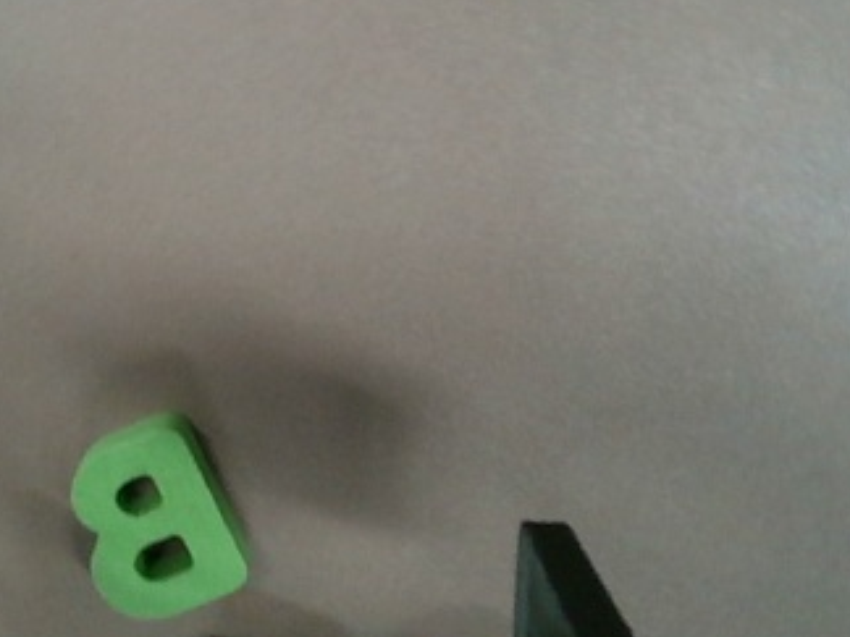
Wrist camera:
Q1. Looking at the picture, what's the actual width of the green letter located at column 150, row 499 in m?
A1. 0.023 m

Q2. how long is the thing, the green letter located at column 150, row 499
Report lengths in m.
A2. 0.033 m

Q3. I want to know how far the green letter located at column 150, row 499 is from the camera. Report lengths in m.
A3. 0.174 m

